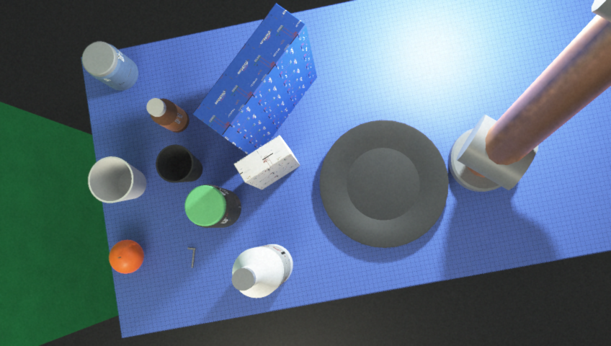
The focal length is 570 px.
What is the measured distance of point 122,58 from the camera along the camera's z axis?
3.390ft

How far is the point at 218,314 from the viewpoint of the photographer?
3.484 ft

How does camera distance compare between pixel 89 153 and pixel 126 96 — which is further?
pixel 89 153

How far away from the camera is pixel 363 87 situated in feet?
3.548

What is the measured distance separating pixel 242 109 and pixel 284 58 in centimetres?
9.6

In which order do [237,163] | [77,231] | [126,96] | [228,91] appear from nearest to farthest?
[228,91] < [237,163] < [126,96] < [77,231]

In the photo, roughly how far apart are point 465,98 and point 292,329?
97.3 cm

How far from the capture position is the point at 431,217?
3.390 ft

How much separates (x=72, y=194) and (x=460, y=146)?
1106mm

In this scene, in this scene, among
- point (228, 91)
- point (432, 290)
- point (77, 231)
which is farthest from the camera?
point (432, 290)

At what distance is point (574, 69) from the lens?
645 mm

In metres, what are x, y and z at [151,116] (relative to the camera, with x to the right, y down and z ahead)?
(-0.270, -0.099, 1.005)

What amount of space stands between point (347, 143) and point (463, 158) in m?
0.227

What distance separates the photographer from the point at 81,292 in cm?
155.2

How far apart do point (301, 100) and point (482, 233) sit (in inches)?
16.28

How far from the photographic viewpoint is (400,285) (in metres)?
1.042

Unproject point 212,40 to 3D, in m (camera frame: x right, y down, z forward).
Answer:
(-0.181, -0.258, 1.113)

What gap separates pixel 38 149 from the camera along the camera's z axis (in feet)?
4.829

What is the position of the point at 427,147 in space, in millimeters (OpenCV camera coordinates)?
(223, -47, 1046)

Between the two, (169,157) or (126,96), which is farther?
(126,96)

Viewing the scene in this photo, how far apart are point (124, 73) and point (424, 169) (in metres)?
0.578

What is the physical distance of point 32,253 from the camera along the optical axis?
1351 mm
